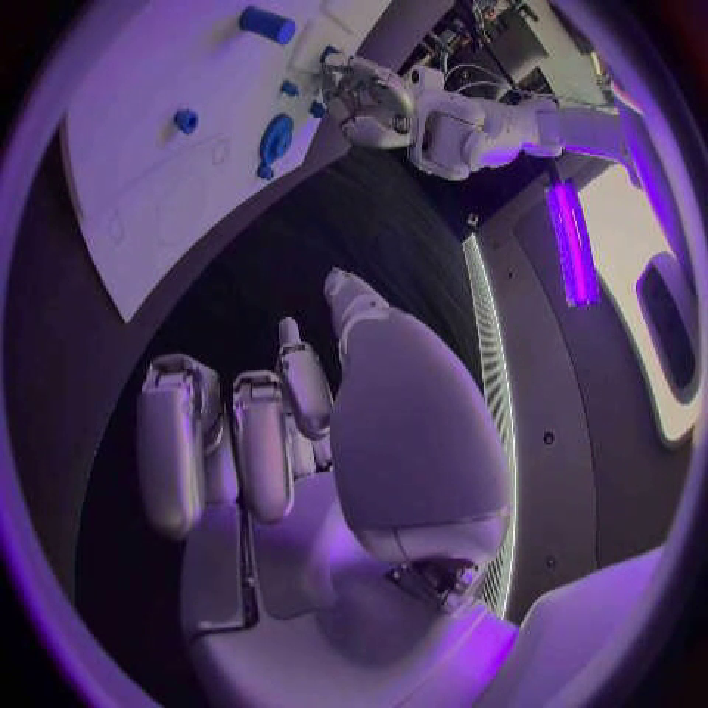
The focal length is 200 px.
Of pixel (455, 224) and pixel (244, 185), which has the smaller depth?
Looks like pixel (244, 185).

Of pixel (301, 134) and pixel (207, 199), which has the smaller depth?
Looks like pixel (207, 199).

Of pixel (275, 151) and pixel (505, 363), which has the smaller depth?
Looks like pixel (275, 151).

If you measured straight from pixel (275, 151) to pixel (455, 224) with a ruler, what would you get, in inches?
About 123.6 inches apart.

What is the true 3D distance from pixel (494, 192) to pixel (301, 134), in inches?
Best guess: 122.2 inches.

Estimate how far from the lens pixel (494, 192) is. (in inches)
The depth is 77.4 inches.

how far between pixel (505, 363) and pixel (244, 185)
(in inches)
Approximately 74.2 inches.

